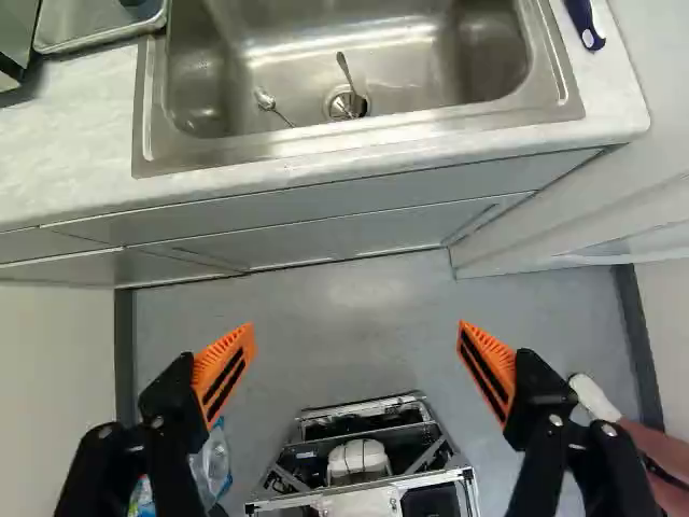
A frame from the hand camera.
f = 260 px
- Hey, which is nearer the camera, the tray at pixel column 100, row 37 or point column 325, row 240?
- Going with the tray at pixel column 100, row 37.
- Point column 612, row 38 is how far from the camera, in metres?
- It's about 0.351m away.
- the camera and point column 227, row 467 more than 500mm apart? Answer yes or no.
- Yes.
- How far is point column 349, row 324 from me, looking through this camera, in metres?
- It's roughly 1.162m from the lens.
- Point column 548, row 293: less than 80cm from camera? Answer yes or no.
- No.
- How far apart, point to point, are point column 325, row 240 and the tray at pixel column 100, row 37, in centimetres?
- They're about 56.0cm apart.
